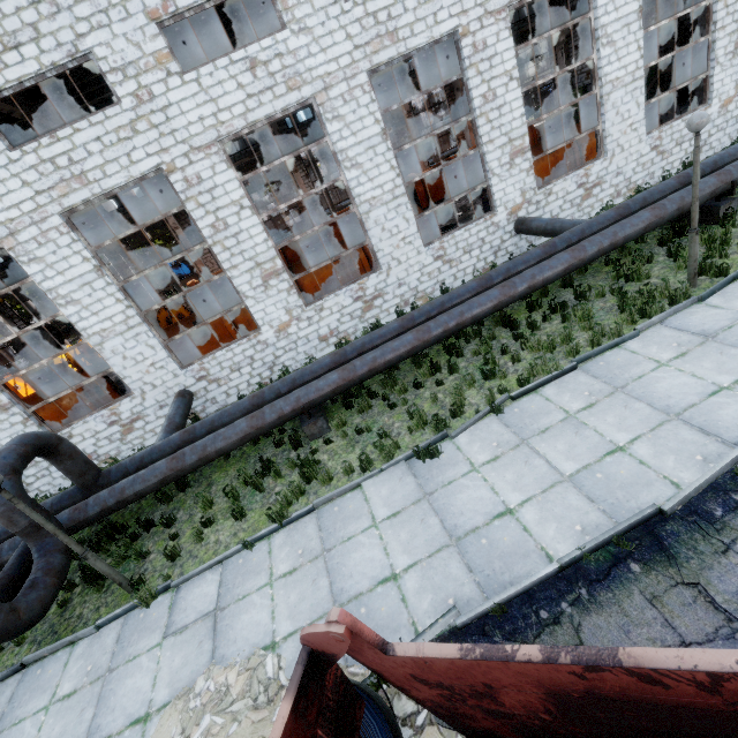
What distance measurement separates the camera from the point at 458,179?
25500 mm

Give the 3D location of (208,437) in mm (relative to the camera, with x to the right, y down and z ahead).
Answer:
(-3746, 1598, 8594)

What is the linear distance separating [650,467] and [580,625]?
8.25 feet

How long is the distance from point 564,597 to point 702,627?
1263 mm

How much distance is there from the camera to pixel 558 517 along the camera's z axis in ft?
17.3

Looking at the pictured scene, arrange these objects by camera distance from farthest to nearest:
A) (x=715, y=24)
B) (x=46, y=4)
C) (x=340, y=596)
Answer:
(x=715, y=24)
(x=46, y=4)
(x=340, y=596)

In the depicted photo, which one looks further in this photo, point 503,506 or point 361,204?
point 361,204

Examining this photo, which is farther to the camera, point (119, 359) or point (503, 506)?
point (119, 359)

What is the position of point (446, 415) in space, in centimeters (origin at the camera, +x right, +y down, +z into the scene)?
(168, 101, 796)

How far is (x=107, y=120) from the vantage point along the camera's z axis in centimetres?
909

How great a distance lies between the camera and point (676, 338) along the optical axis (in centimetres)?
719

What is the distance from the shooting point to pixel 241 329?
14.8 meters

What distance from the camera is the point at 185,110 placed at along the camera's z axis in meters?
9.41

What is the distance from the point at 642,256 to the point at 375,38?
913 cm

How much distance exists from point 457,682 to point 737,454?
5.24 metres

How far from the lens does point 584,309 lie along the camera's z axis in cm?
870

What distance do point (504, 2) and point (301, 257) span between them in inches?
663

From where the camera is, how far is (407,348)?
8797mm

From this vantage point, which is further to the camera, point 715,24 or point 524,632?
point 715,24

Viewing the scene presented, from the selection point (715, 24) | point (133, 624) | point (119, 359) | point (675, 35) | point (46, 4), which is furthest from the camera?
point (675, 35)

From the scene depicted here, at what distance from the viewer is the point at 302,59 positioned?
9.65 metres

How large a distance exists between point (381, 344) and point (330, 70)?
24.5 feet

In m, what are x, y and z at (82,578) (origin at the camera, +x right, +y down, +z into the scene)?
(-6.02, 4.40, 7.75)
